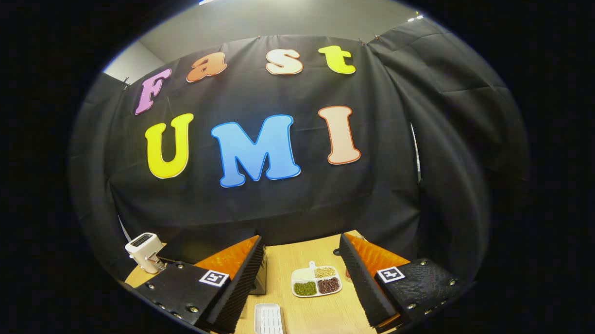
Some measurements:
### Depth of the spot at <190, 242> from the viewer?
530 mm.

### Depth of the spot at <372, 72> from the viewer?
640 mm.

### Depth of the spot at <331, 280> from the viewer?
342 mm.

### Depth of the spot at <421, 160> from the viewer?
567 mm.

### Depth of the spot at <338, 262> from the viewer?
443 mm.

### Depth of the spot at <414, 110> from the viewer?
541 mm.

